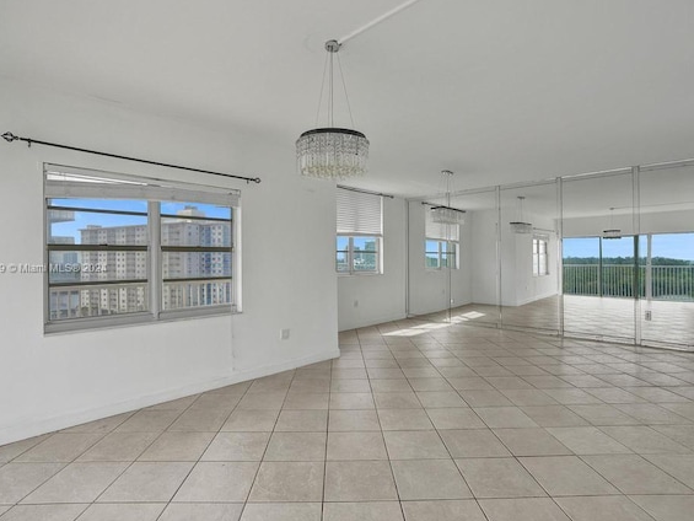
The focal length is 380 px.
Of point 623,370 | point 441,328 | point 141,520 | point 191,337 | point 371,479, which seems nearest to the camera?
point 141,520

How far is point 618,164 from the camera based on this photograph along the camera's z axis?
528 centimetres

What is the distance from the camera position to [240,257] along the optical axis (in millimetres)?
3883

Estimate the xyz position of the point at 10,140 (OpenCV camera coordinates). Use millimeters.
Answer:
(-2330, -827, 2620)

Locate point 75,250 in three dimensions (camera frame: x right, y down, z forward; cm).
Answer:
(-216, -8, 300)

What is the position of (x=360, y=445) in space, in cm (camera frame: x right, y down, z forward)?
(9, 125, 255)

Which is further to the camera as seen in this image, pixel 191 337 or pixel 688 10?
pixel 191 337

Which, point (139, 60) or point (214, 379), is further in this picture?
point (214, 379)

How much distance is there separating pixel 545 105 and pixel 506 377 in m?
2.65

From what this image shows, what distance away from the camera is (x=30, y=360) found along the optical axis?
2683 millimetres

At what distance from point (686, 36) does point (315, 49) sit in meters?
2.15

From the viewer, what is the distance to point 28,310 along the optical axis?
2.69 metres

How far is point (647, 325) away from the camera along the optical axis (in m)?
6.05

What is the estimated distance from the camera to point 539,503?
193 cm

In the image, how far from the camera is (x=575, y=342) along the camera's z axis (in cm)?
574

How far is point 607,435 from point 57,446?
12.5ft

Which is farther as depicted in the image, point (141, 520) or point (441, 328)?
point (441, 328)

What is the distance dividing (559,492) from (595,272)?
6.40m

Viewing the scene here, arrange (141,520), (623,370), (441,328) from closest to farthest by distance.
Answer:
1. (141,520)
2. (623,370)
3. (441,328)

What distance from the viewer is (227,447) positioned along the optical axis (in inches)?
98.8

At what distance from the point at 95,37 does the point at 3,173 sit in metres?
1.22

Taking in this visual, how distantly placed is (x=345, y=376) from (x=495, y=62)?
3.13 meters

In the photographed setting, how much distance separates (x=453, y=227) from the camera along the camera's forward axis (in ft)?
29.1
